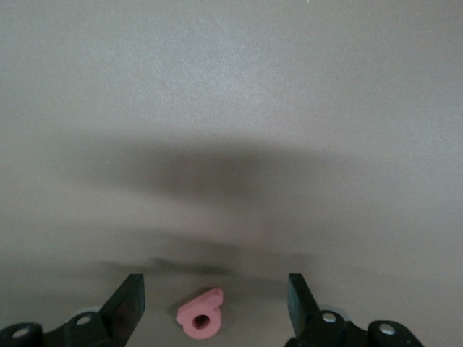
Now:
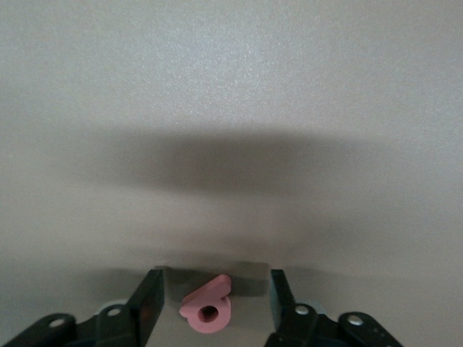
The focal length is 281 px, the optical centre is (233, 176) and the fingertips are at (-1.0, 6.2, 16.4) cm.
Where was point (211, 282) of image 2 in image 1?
[205, 294]
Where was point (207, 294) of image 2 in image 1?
[201, 304]
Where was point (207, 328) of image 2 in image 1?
[200, 334]
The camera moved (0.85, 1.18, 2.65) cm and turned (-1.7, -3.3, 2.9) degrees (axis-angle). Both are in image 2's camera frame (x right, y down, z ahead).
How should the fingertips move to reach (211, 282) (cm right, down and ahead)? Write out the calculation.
Same point in image 1: (205, 294)
Lens distortion: small
Corrected for the turn = (205, 294) rotated by (1.7, 3.3, -2.9) degrees = (227, 285)
Parallax in x = 227 − 211 = 16 px
Pixels from centre = 227 − 233 = -6 px
Depth = (focal length × move right − pixels from centre × move ahead) / parallax = (281 × 0.85 − (-6) × 2.65) / 16 = (238.85 − (-15.9)) / 16 = 254.75 / 16 = 15.9 cm
Right of the camera = (x − centre x) × depth / focal length = (211 − 233) × 15.9 / 281 = -1.2 cm
Down from the camera = (y − centre y) × depth / focal length = (282 − 176) × 15.9 / 281 = 6.0 cm
Offset = (right, down, depth) − fingertips = (-1.2, 6.0, 15.9) − (-1.0, 6.2, 16.4) = (-0.2, -0.2, -0.5) cm
If I closed now, would that point be between the fingertips? yes
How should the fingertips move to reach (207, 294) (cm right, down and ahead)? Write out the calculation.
Same point in image 1: (201, 304)
Lens distortion: small
Corrected for the turn = (201, 304) rotated by (1.7, 3.3, -2.9) degrees = (224, 295)
Parallax in x = 224 − 207 = 17 px
Pixels from centre = 224 − 233 = -9 px
Depth = (focal length × move right − pixels from centre × move ahead) / parallax = (281 × 0.85 − (-9) × 2.65) / 17 = (238.85 − (-23.85)) / 17 = 262.7 / 17 = 15.5 cm
Right of the camera = (x − centre x) × depth / focal length = (207 − 233) × 15.5 / 281 = -1.4 cm
Down from the camera = (y − centre y) × depth / focal length = (294 − 176) × 15.5 / 281 = 6.5 cm
Offset = (right, down, depth) − fingertips = (-1.4, 6.5, 15.5) − (-1.0, 6.2, 16.4) = (-0.4, 0.3, -0.9) cm
If I closed now, would that point be between the fingertips? yes
